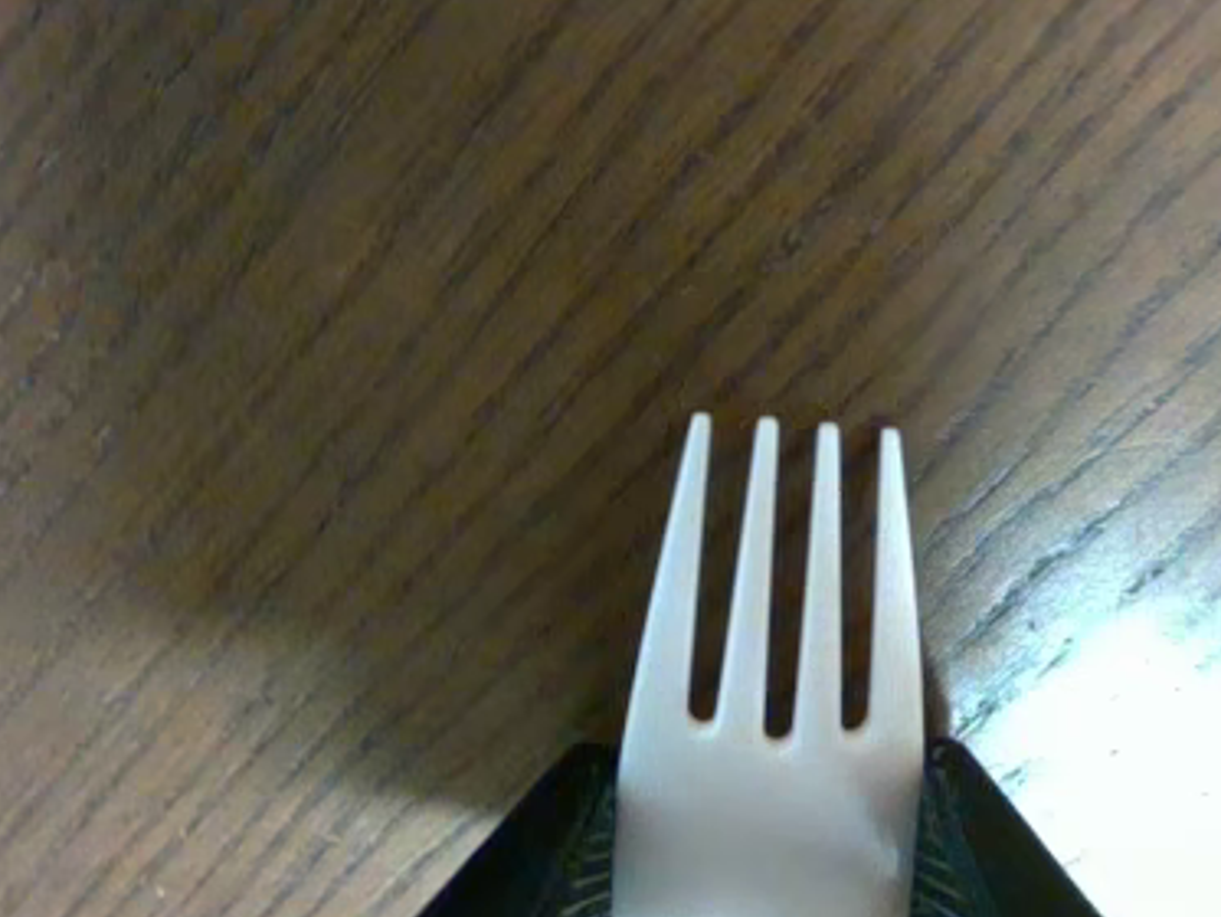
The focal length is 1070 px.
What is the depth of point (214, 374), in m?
0.087
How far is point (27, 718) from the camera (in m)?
0.097
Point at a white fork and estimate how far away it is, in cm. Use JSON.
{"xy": [761, 846], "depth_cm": 9.0}
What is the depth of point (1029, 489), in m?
0.088
